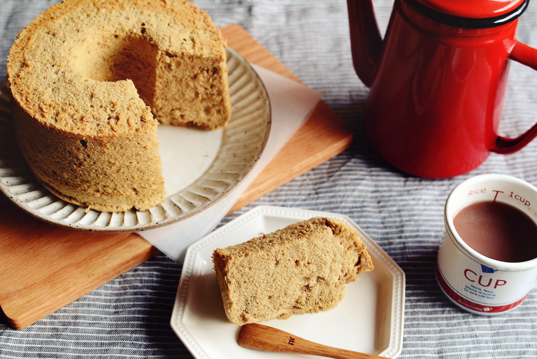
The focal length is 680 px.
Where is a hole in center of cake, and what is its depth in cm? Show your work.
Pixel: (119, 62)
Edges: (74, 49), (155, 73)
Size in pixels = sqrt((155 - 74)**2 + (73 - 49)**2) = 84 px
Real size ~ 6.5 cm
Depth = focal length * real size / size in pixels = 680 * 6.5 / 84 = 52.6 cm
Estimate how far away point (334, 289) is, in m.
0.45
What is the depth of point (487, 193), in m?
0.47
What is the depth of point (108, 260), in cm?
48.6
